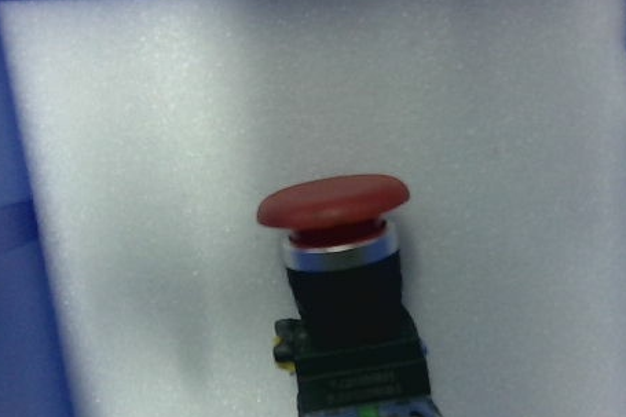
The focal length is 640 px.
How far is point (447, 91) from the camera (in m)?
0.19
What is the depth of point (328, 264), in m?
0.17
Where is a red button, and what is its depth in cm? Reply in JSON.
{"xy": [332, 211], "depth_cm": 16.1}
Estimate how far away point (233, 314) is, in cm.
19.6
